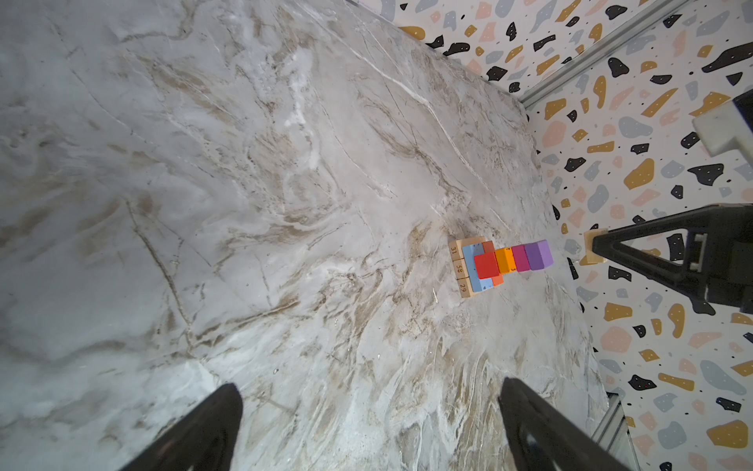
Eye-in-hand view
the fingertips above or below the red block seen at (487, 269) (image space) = below
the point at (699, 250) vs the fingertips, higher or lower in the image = higher
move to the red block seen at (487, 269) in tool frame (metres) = right: 0.15, down: 0.09 and forward: 0.23
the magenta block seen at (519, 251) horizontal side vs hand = right
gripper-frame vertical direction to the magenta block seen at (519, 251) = down
